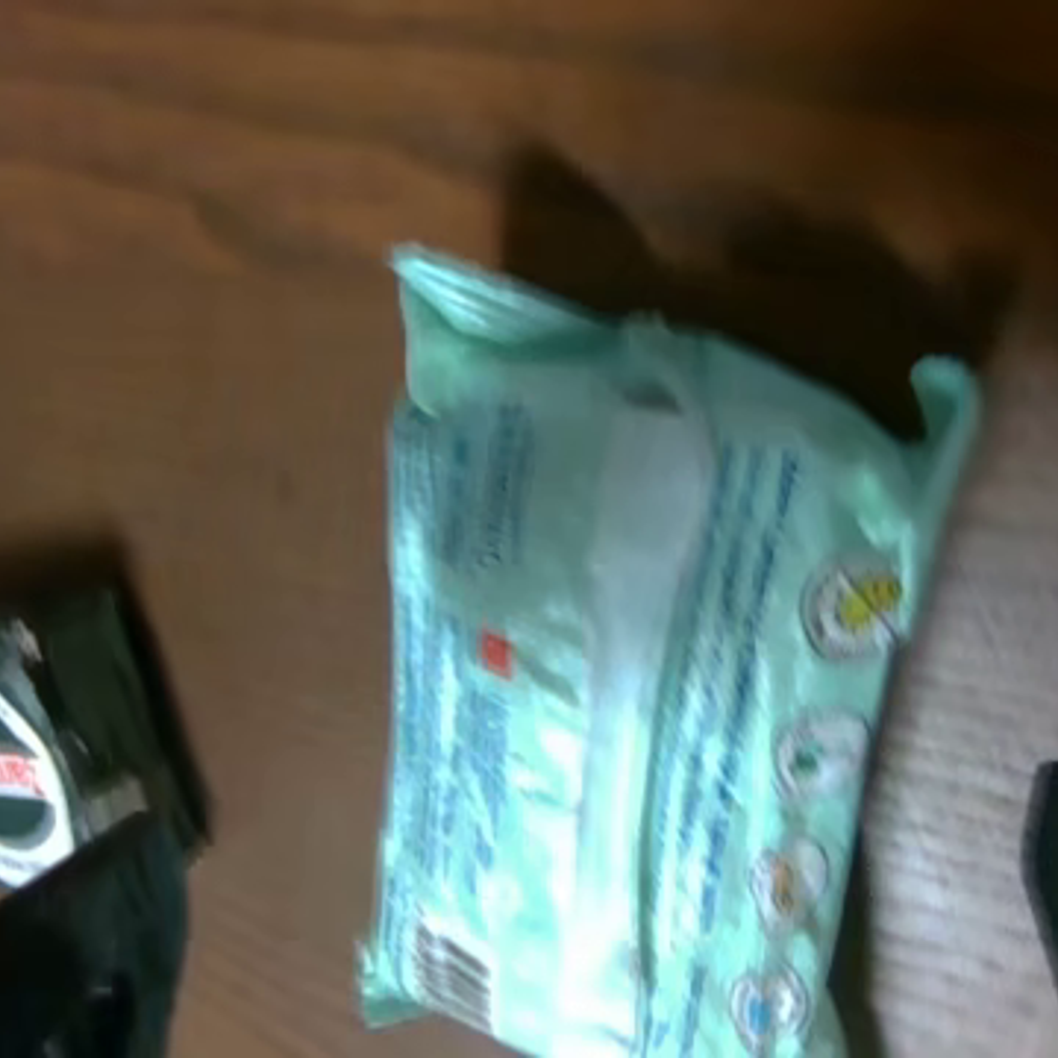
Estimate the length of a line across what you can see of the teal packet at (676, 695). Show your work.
Actual size ≈ 6.1 cm
Edges: (395, 636), (872, 736)
Size in the image = sqrt((872 - 395)^2 + (736 - 636)^2) = 487 px
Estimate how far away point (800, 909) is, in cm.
11.2
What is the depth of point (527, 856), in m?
0.121
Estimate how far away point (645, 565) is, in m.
0.103
